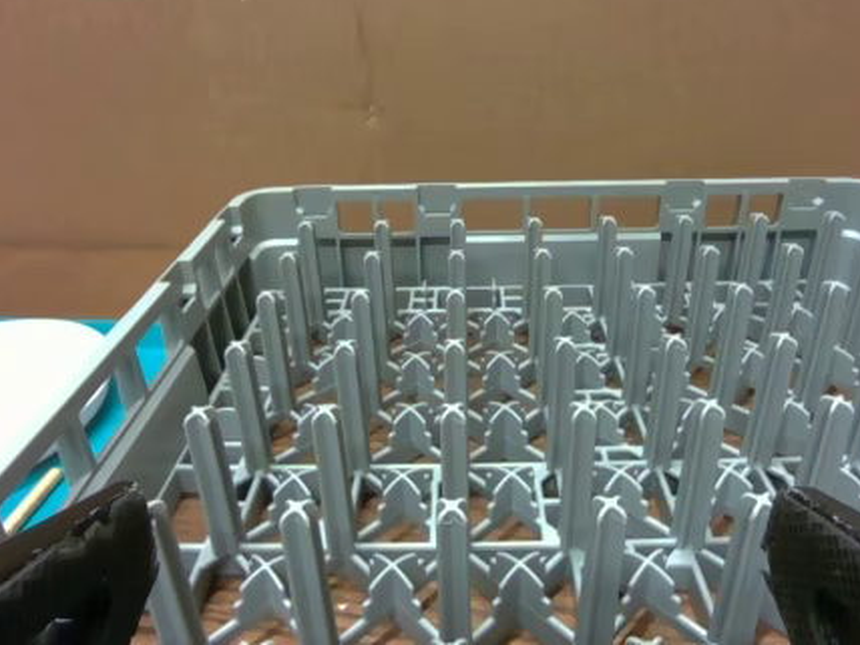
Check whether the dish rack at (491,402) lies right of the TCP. yes
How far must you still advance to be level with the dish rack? Looks like 23.2cm.
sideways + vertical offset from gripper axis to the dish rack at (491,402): The gripper should go 1.6cm to the right and 14.3cm down.
